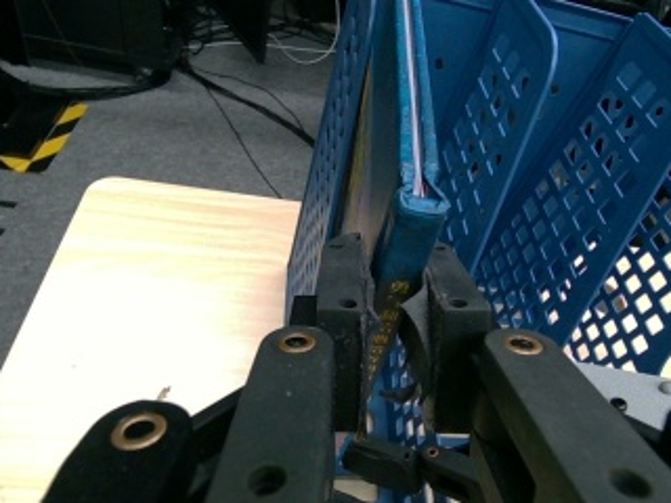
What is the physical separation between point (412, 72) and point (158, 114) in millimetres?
1494

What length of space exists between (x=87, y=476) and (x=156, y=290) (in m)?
0.355

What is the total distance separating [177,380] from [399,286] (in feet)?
0.969

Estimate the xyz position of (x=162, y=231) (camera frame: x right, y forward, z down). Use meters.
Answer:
(-0.159, 0.423, -0.018)

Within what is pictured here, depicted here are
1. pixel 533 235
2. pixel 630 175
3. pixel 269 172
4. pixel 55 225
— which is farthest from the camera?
pixel 269 172

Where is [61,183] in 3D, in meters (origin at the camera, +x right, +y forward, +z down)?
(-0.713, 1.195, -0.178)

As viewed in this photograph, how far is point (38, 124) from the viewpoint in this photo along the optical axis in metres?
1.293

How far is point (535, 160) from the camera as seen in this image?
0.332 meters

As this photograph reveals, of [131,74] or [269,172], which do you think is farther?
[131,74]

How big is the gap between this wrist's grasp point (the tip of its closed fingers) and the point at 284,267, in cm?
31.9

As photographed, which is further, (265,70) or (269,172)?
(265,70)

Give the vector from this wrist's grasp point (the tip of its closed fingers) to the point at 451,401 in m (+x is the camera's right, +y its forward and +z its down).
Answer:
(0.009, -0.032, 0.019)

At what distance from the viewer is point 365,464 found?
213 millimetres

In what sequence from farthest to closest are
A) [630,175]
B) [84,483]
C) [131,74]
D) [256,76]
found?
[256,76]
[131,74]
[630,175]
[84,483]

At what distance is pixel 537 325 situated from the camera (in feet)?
1.025

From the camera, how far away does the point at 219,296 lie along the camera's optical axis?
39.2 cm

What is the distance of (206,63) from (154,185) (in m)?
1.391

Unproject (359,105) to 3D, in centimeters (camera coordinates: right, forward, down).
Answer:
(1.0, 19.5, -6.3)

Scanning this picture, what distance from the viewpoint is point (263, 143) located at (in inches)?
57.25

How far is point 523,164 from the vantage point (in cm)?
34.0

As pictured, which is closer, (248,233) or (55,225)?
(248,233)

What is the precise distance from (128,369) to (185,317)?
2.27 inches

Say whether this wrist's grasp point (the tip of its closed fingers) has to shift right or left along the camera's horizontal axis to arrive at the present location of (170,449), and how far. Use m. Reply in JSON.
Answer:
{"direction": "left", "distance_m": 0.032}

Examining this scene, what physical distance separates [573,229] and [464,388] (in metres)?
0.250

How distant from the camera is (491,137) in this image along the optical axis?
242 millimetres

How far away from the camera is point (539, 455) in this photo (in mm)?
54

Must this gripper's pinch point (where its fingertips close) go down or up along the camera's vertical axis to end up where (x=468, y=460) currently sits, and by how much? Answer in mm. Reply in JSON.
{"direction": "down", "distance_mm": 86}
